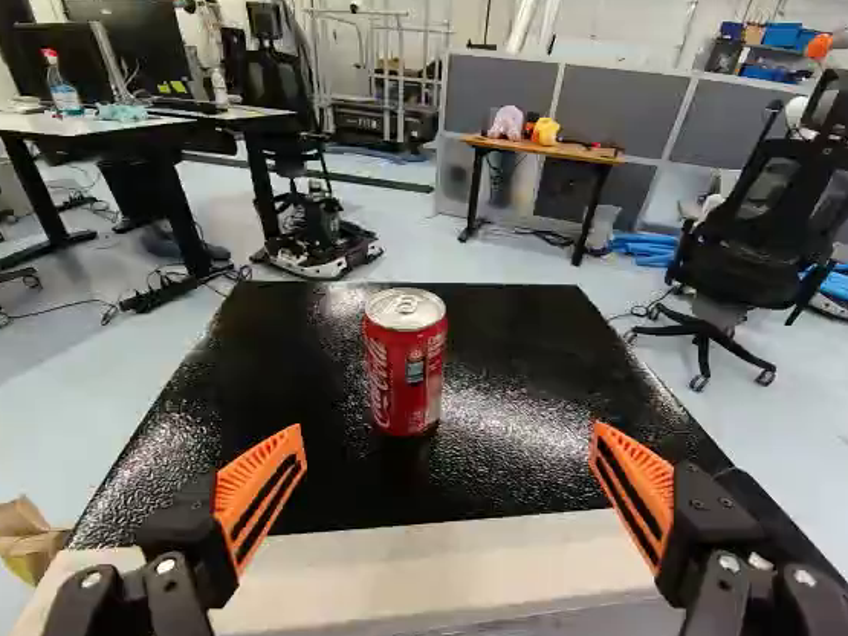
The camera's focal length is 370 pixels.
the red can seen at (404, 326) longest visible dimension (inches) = 4.5
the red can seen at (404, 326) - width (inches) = 2.1
